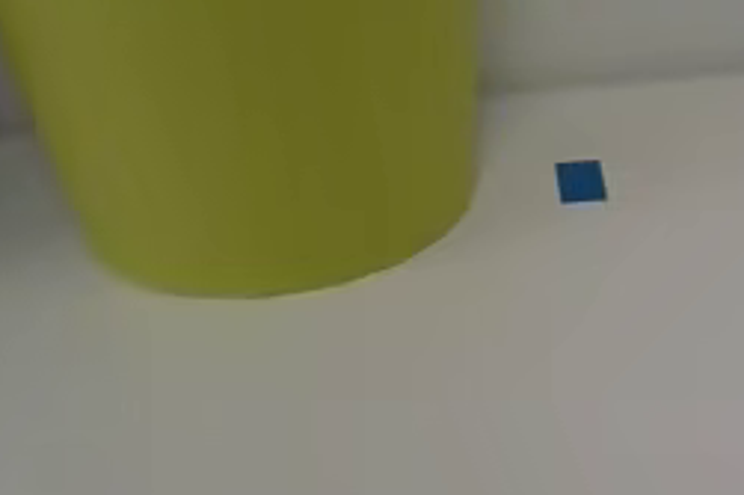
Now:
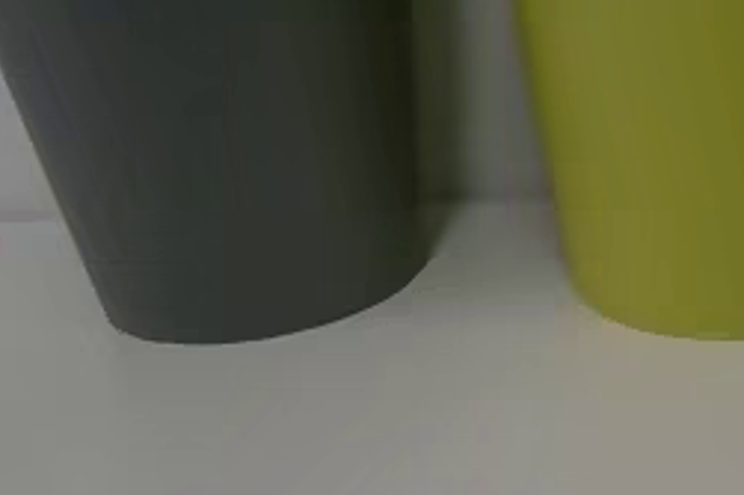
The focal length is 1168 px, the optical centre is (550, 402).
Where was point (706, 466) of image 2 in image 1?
[229, 455]
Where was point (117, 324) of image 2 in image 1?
out of view
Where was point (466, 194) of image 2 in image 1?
out of view
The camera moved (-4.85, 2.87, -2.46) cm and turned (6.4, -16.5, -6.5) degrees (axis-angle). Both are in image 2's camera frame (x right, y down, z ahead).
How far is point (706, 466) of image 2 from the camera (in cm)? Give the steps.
Same point in image 1: (229, 455)
Lens distortion: small
With the camera's turn undone = (229, 455) rotated by (-6.4, 16.5, 6.5) degrees = (560, 566)
Disparity in x = 560 − 706 = -146 px
Pixels from centre = 560 − 550 = 10 px
Depth = (focal length × move right − pixels from centre × move ahead) / disparity = (1168 × (-4.85) − 10 × (-2.46)) / (-146) = (-5664.8 − (-24.6)) / (-146) = -5640.2 / (-146) = 38.6 cm
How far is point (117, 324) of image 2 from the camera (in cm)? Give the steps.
Same point in image 1: out of view, so can't triangulate
Depth ≈ 52.0 cm
